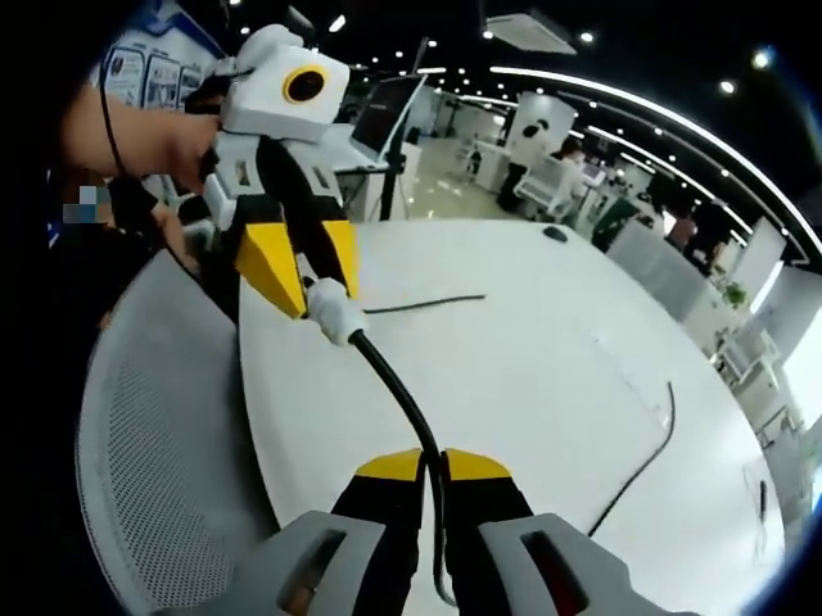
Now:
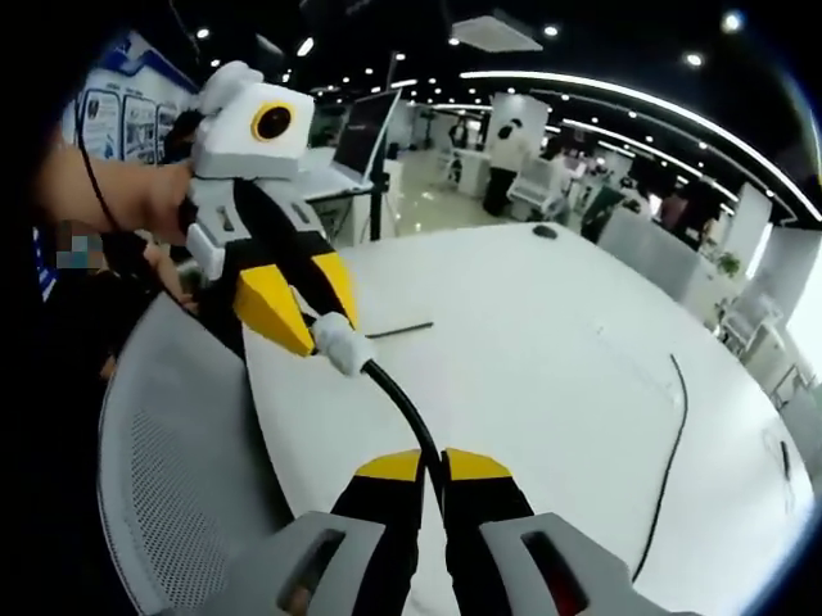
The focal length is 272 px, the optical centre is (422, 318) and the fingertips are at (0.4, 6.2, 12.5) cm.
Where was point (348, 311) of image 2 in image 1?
[348, 280]
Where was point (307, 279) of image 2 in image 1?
[314, 242]
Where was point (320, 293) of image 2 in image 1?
[324, 258]
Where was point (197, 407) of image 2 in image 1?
[183, 366]
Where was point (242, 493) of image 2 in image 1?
[218, 459]
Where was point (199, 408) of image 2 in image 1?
[186, 368]
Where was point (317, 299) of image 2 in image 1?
[320, 263]
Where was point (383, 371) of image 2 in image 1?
[373, 347]
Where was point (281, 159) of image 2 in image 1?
[309, 123]
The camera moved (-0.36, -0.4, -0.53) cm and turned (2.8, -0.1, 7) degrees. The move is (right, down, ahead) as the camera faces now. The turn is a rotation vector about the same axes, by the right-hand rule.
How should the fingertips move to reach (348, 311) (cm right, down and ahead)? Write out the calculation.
Match in image 1: (348, 280)
Lens distortion: small
Without the rotation = (348, 280) rotated by (-2.8, 0.1, -7) degrees = (346, 303)
Parallax in y = 303 - 311 = -8 px, too small to triangulate
Estimated depth ≈ 13.1 cm
Right of the camera = (x - centre x) · depth / focal length = (348 - 422) · 13.1 / 272 = -3.6 cm
Down from the camera = (y - centre y) · depth / focal length = (311 - 318) · 13.1 / 272 = -0.3 cm
Offset = (right, down, depth) - fingertips = (-3.6, -0.3, 13.1) - (0.4, 6.2, 12.5) = (-4.0, -6.5, 0.6) cm
Would the fingertips close on that exact spot? no
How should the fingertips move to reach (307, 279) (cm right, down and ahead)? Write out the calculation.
Match in image 1: (314, 242)
Lens distortion: small
Without the rotation = (314, 242) rotated by (-2.8, 0.1, -7) degrees = (308, 270)
Parallax in y = 270 - 279 = -9 px, too small to triangulate
Estimated depth ≈ 13.4 cm
Right of the camera ≈ -6.1 cm
Down from the camera ≈ -2.1 cm
Offset = (right, down, depth) - fingertips = (-6.1, -2.1, 13.4) - (0.4, 6.2, 12.5) = (-6.5, -8.3, 0.9) cm
Would the fingertips close on that exact spot? no
